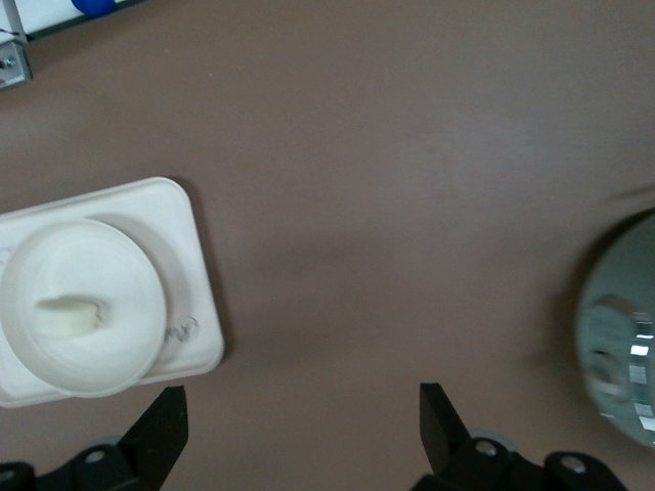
(1) Find the distance between the point at (x=477, y=29) and the camera. Reply in plain English.
Solution: The camera is 15.0 in from the point at (x=477, y=29).
(2) The point at (x=297, y=374) or the point at (x=175, y=416), farther from camera? Reply in plain English.
Solution: the point at (x=297, y=374)
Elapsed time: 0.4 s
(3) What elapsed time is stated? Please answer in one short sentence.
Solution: The stated elapsed time is 0.4 seconds.
(4) How far from the camera would you say the spot seen at (x=69, y=315) is? Reply in plain English.
Solution: Close to 16.5 in.
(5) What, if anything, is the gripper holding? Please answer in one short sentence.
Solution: The gripper is not holding anything.
(6) What's the spatial distance between the point at (x=210, y=145) and the spot seen at (x=69, y=315)? Reply in plain English.
Solution: About 9.3 in apart.
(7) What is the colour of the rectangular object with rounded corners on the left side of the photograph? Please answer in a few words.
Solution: It is white.
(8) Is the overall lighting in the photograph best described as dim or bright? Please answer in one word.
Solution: Dim
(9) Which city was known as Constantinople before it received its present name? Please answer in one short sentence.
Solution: The city formerly known as Constantinople is Istanbul.
